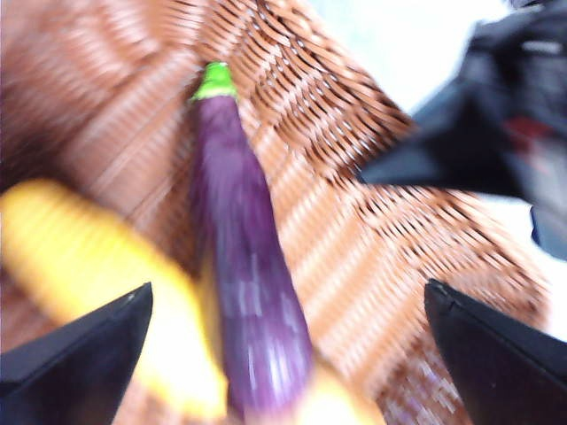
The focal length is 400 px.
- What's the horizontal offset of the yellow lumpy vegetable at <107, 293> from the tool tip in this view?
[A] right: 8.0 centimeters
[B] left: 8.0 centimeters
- [B]
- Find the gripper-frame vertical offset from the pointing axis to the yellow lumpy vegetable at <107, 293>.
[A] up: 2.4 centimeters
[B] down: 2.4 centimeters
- [B]
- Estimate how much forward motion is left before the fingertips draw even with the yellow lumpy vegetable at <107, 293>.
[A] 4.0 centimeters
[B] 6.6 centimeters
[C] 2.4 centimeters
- [A]
